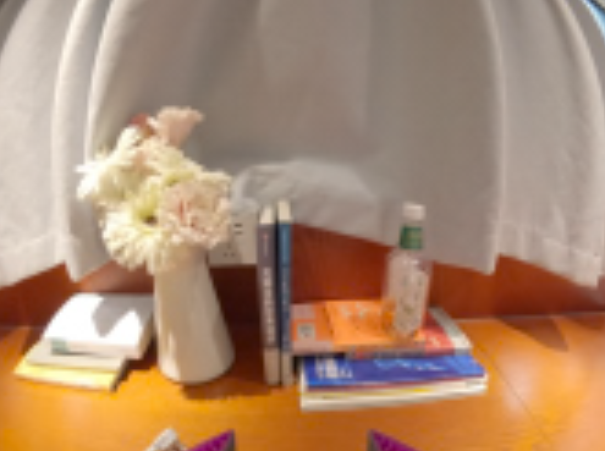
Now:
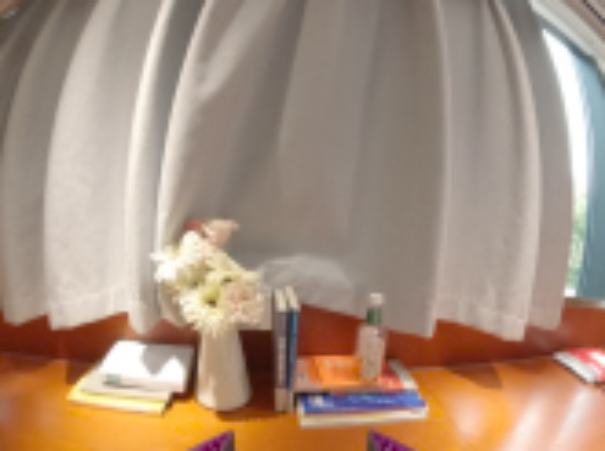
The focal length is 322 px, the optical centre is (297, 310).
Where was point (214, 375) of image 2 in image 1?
[173, 333]
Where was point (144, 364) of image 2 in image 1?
[94, 324]
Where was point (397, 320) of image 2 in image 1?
[445, 246]
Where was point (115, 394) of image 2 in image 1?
[62, 364]
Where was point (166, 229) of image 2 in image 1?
[97, 129]
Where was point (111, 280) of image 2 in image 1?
[57, 219]
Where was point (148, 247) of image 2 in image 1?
[78, 160]
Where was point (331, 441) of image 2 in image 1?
[348, 435]
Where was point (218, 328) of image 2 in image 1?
[155, 254]
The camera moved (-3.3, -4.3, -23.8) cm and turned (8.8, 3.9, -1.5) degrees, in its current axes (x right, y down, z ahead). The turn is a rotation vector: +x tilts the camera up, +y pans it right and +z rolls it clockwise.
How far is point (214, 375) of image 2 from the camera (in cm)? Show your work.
Same point in image 1: (173, 333)
Lens distortion: too large to triangulate
Depth by eye: about 65.5 cm
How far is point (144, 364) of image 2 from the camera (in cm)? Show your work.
Same point in image 1: (94, 324)
Lens distortion: too large to triangulate
Depth by eye: about 69.7 cm
